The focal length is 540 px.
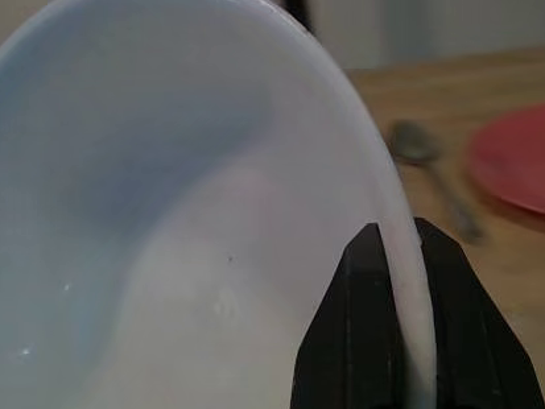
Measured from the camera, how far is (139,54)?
0.126 m

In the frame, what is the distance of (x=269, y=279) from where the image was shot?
0.420 ft

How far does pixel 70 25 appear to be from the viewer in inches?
4.89

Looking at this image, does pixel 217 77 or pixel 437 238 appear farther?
pixel 217 77

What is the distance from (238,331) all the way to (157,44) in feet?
0.230

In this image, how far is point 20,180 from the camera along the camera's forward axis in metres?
0.152

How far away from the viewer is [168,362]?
14.4 cm

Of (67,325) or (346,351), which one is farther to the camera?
(67,325)

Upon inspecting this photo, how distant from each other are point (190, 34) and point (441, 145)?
375mm

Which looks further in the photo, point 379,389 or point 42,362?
point 42,362

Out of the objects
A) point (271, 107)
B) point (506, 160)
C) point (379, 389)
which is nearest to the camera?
point (379, 389)

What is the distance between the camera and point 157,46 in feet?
0.400

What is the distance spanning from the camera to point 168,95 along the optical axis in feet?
0.433

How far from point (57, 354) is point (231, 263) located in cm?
5.8

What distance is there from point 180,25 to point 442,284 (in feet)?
0.249

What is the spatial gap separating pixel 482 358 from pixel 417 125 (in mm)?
445

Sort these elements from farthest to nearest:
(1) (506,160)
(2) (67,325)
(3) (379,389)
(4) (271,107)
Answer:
(1) (506,160) → (2) (67,325) → (4) (271,107) → (3) (379,389)

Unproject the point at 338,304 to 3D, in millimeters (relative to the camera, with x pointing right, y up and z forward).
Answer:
(9, -14, 75)

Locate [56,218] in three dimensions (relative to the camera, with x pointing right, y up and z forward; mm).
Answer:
(-60, -3, 157)

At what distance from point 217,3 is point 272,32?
0.017 metres

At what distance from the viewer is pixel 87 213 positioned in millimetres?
157

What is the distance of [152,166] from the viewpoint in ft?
0.485

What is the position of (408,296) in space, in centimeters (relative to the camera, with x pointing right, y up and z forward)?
(1.8, -1.2, 7.1)
